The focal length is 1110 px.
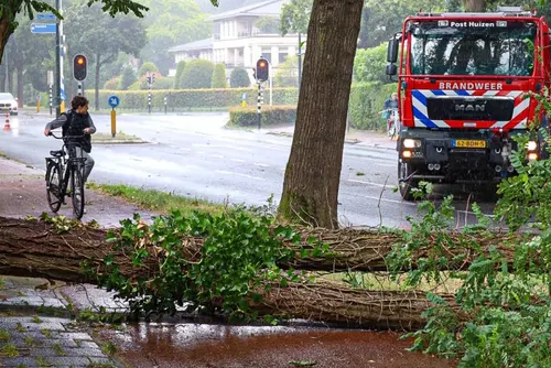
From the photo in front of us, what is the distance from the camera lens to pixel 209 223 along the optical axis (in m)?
8.17

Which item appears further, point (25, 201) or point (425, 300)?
point (25, 201)

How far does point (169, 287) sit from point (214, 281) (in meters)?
0.34

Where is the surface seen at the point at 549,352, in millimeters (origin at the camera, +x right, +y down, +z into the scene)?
(1547, 950, 6195)

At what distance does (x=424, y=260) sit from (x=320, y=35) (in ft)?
17.5

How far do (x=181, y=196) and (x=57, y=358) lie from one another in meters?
10.8

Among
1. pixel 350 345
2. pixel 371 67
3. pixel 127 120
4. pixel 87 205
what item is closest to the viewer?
pixel 350 345

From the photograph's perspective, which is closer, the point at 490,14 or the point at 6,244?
the point at 6,244

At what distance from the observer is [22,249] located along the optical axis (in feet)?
26.8

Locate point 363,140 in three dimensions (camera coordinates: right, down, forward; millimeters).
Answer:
(3398, -1689, 42840)

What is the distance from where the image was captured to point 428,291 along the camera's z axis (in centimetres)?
800

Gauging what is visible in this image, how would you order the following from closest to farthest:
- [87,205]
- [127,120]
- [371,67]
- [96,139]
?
[87,205] < [96,139] < [371,67] < [127,120]

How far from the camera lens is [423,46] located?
18126 mm

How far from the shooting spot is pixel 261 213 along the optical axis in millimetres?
13134

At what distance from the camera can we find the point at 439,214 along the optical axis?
24.8 feet

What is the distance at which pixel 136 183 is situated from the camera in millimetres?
21617

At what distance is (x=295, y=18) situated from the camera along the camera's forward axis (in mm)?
59136

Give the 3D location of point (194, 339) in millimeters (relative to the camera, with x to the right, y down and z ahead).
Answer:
(-574, 1107, 7886)

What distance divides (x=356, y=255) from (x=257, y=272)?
2.57ft

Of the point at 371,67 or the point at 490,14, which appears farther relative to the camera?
the point at 371,67

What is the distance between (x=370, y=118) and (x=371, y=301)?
42.3 meters

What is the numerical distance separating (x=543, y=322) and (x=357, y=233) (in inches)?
92.1

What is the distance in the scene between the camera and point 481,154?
18.2 m
